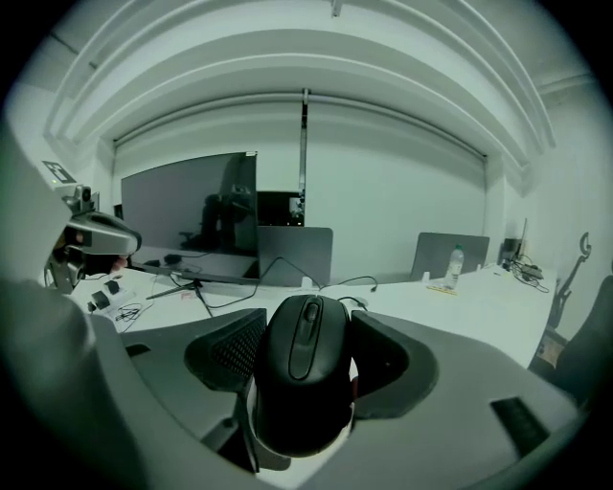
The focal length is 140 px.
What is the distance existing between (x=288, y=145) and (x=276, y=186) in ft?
0.80

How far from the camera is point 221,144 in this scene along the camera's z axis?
0.70 m

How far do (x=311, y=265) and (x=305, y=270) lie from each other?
3.3 centimetres

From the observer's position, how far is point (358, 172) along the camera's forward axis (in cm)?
76.3

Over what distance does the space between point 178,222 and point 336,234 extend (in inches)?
28.87

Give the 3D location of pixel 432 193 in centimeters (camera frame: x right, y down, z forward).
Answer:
(86.9, -33.9, 79.9)

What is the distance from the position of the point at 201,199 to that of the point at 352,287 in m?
0.64

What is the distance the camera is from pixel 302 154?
74.2cm

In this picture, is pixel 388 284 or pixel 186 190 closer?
pixel 186 190

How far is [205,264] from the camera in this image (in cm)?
39.8

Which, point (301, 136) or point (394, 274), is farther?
point (394, 274)

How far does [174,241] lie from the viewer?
0.38 m

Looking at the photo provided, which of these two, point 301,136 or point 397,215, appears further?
point 397,215

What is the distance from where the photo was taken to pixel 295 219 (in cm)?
81.6

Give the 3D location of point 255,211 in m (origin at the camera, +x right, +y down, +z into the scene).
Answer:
(-0.136, -0.080, 0.363)

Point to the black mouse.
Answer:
(304, 379)

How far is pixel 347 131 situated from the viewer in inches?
28.06

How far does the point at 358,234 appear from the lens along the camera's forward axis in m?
0.83
